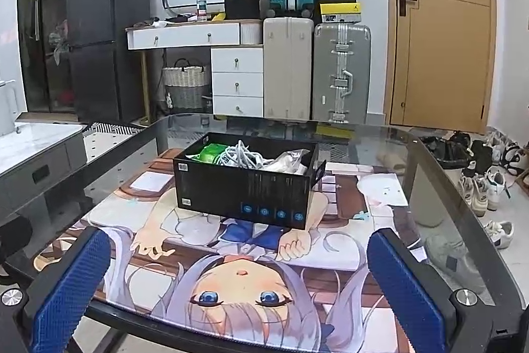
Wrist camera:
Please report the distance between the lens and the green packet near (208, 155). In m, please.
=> About 0.419 metres.
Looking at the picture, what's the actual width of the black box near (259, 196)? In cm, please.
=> Around 17.5 centimetres across.
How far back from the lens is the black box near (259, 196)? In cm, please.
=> The camera is 36.9 centimetres from the black box near (259, 196).
